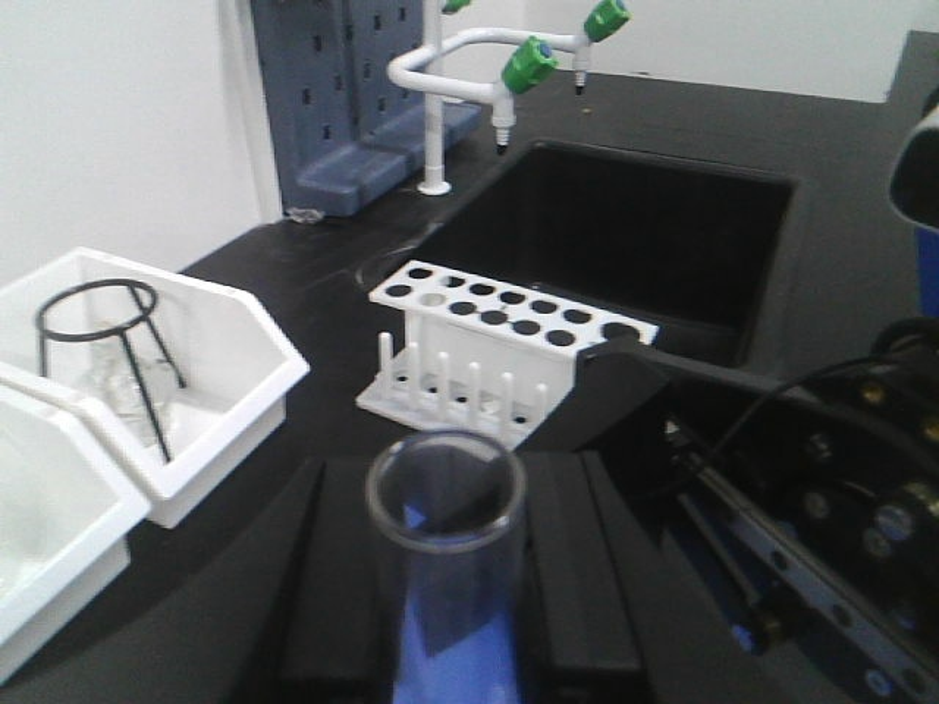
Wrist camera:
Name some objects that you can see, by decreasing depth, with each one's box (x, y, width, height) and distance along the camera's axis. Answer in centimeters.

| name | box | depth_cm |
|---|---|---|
| blue plastic panel | [251, 0, 229, 216] | 100.7 |
| black sink | [409, 141, 386, 226] | 100.5 |
| white lab faucet | [387, 0, 242, 195] | 88.5 |
| white plastic bin | [0, 248, 310, 280] | 59.9 |
| white test tube rack | [357, 260, 302, 189] | 55.8 |
| white plastic bin | [0, 386, 150, 297] | 46.8 |

